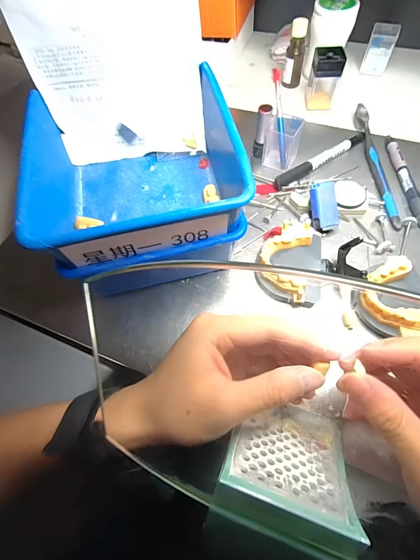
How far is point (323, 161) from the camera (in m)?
0.342
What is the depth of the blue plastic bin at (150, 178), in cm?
25.3
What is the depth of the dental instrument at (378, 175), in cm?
34.0
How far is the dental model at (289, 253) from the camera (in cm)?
27.7
